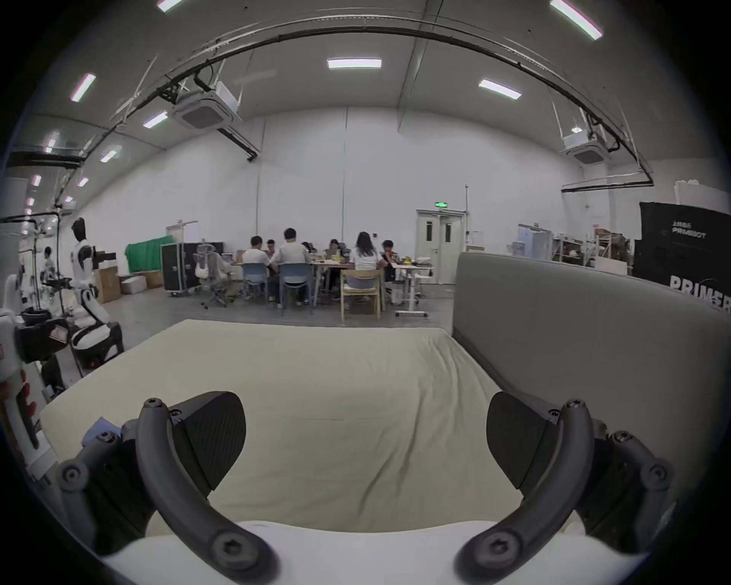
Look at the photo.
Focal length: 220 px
> Does the spot at column 254, row 302 lie farther from the camera than the spot at column 361, row 218? (Y/N)
N
> Tell me: the spot at column 413, row 218 or the spot at column 224, row 308, which is nearer the camera?
The spot at column 224, row 308
> How much distance lies between the spot at column 326, row 201 and the spot at column 361, row 218, point to point, in meters?
1.10 meters
> From where this photo was taken, how far away is the spot at column 326, row 201, in meters?
5.69 meters
> Report the depth value at the spot at column 320, row 481. I need it in meters.
0.38 meters
> What's the depth of the spot at column 230, row 306 in this frame, in meters?
3.53 meters
